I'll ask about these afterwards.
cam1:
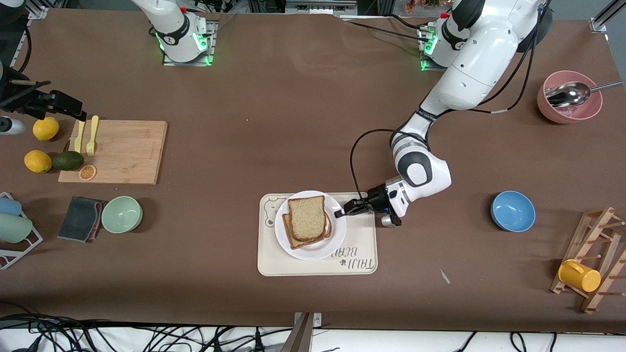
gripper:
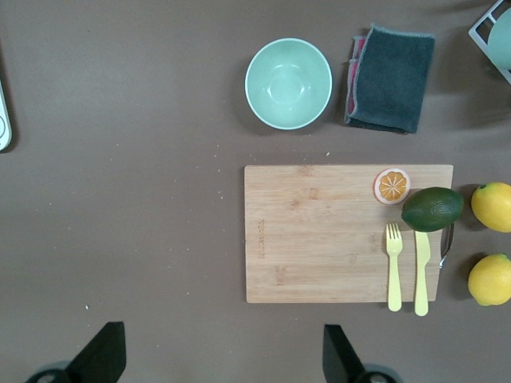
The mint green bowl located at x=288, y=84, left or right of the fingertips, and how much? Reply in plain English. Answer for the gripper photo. Estimate: 0.073m to the right.
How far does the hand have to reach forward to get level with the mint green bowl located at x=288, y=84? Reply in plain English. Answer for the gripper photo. Approx. 0.363m.
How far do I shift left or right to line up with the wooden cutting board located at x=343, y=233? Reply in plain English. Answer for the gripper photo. Around 0.168m to the right.
